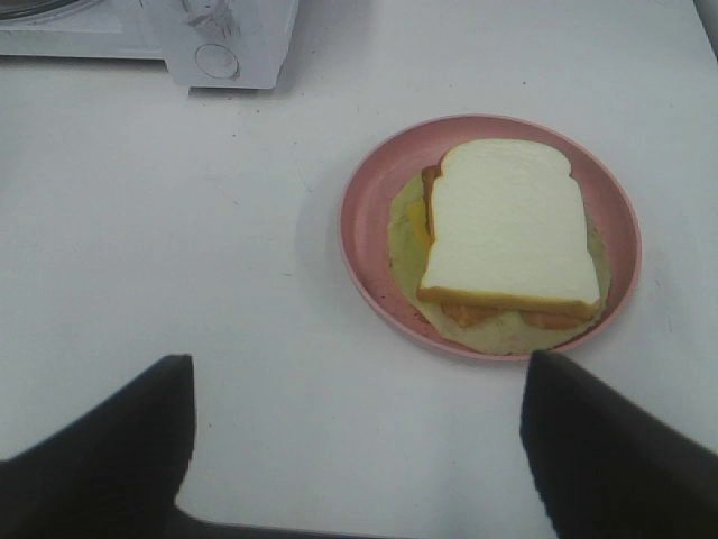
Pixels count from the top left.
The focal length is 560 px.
Before grasping the pink plate @ <369, 207>, does the gripper need to go left? Return a boolean.
Answer:
false
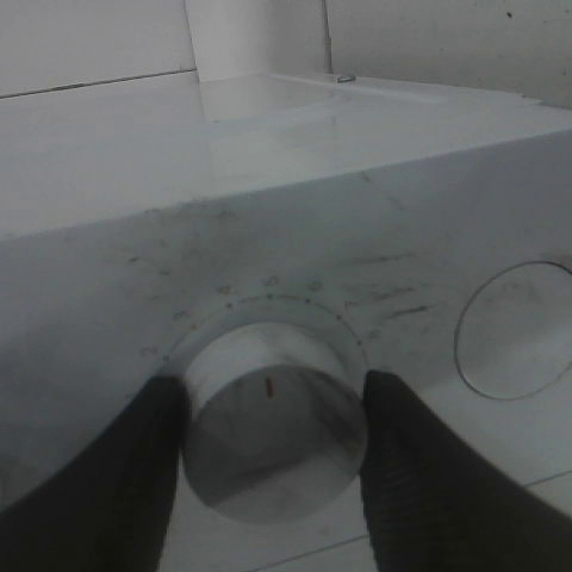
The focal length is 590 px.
Before grasping the round button @ <520, 330>, does the gripper need to go left? Return a boolean.
Answer:
false
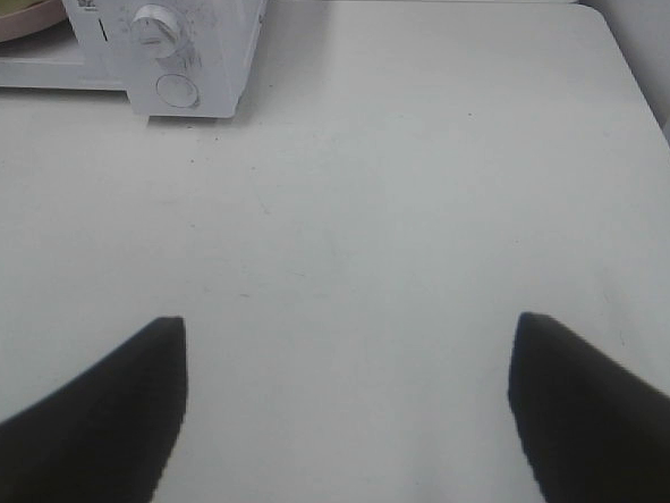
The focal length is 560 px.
Before grasping the white microwave oven @ <203, 16>, does the gripper need to go left? Return a boolean.
Answer:
true
